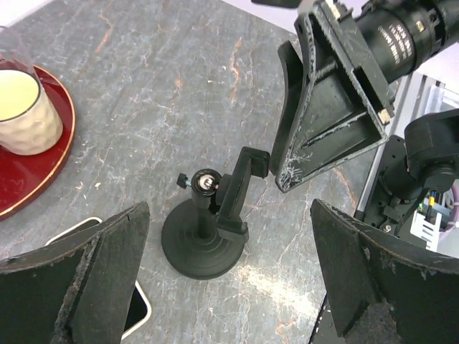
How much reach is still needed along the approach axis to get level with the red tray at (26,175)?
16.7 cm.
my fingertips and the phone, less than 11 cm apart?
nope
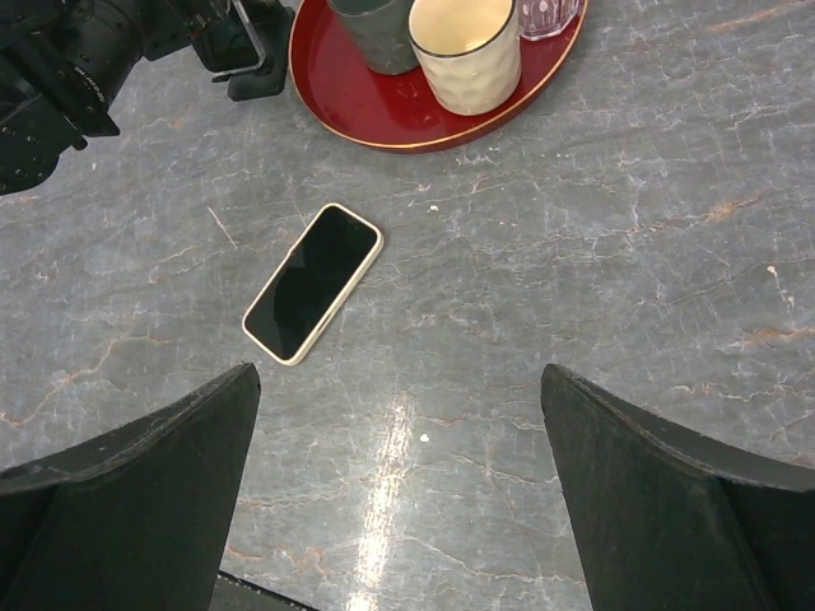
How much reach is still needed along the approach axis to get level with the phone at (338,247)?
26.0 cm.
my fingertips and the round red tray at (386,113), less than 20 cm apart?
nope
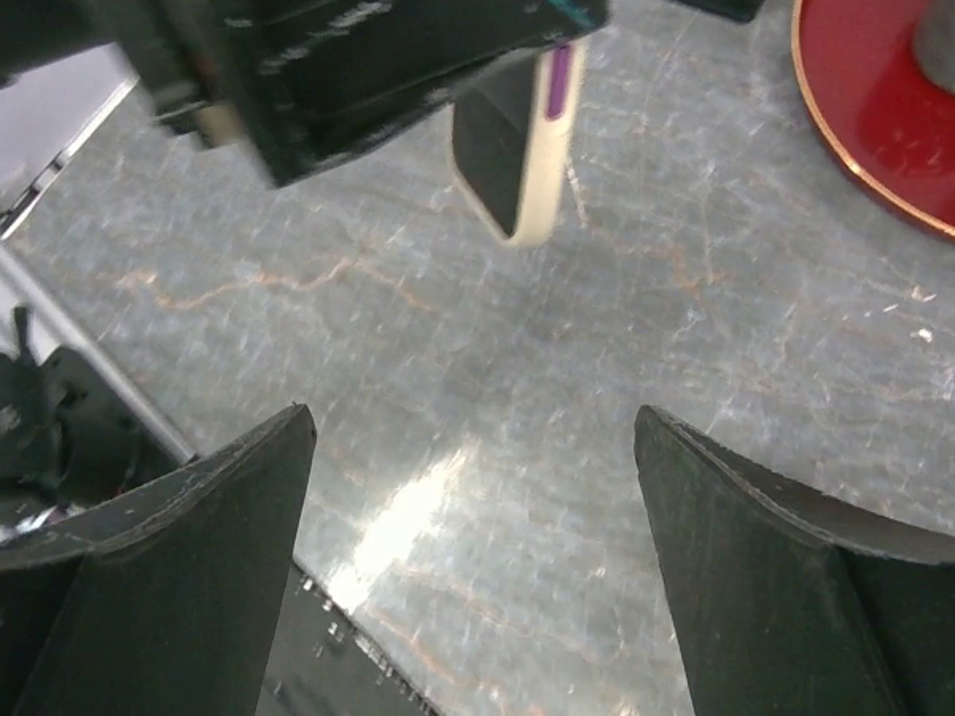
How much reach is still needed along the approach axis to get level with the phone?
7.7 cm.
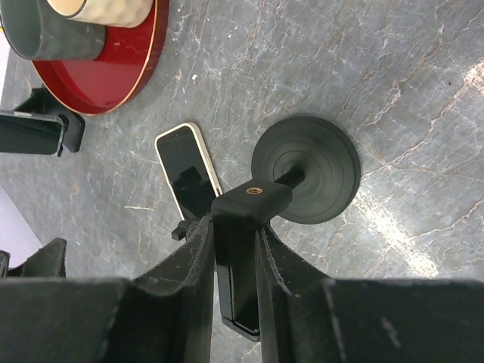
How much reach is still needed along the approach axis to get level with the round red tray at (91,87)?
31.4 cm.
